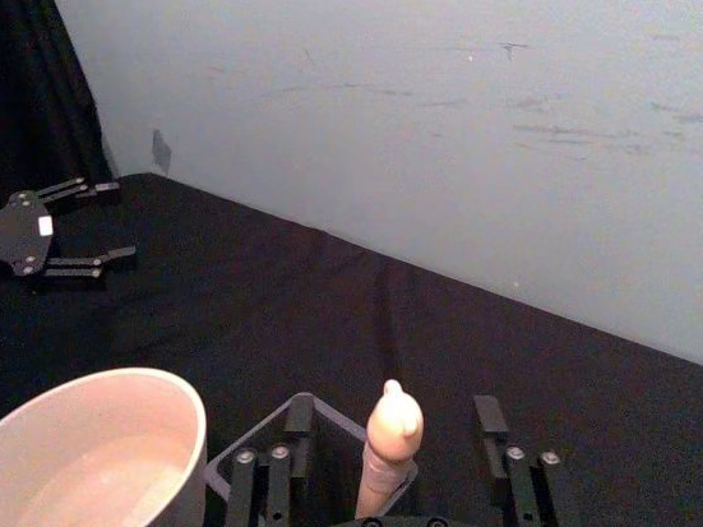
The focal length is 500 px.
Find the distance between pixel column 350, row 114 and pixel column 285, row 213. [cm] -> 19.7 cm.
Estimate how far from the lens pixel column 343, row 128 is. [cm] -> 51.9 cm.
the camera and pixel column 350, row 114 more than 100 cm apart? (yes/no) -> No.
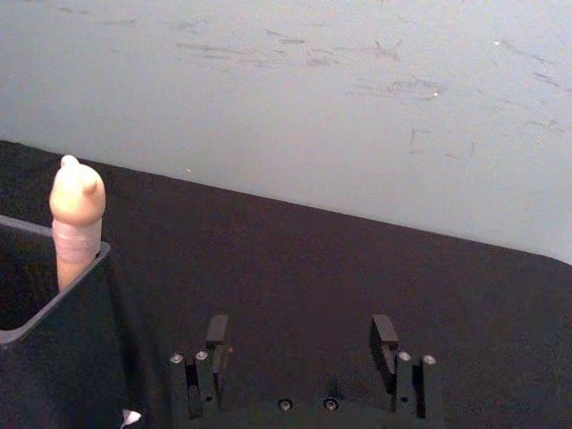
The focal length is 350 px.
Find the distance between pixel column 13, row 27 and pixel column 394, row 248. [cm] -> 49.1 cm.
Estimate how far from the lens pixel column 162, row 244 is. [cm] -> 33.9 cm.
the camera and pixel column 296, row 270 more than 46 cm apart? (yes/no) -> No.
